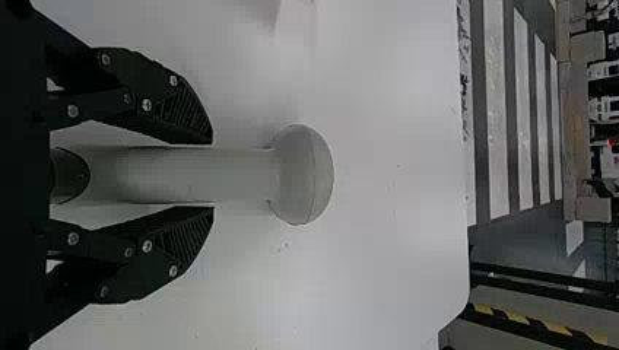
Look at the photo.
Estimate depth: pixel x=532, y=56. Reply in plain English.
The distance from the camera to pixel x=532, y=56 is 3.96 m.
How far apart, point to point, are pixel x=532, y=56 and pixel x=380, y=148? Reply in plain English.
A string stretched from pixel x=532, y=56 to pixel x=380, y=148 would measure 4.70 m.
Need depth of pixel x=542, y=118 from the camera. Reply in plain English.
In camera coordinates, pixel x=542, y=118 has a depth of 4.24 m.
Pixel x=485, y=24 and pixel x=600, y=69: distance? Reply in plain English.
The straight-line distance between pixel x=485, y=24 and pixel x=600, y=69 is 6.15 m.
Distance of pixel x=556, y=56 relative to pixel x=542, y=118? Reply in plain English.
From pixel x=542, y=118 to pixel x=556, y=56 it is 1.64 m.
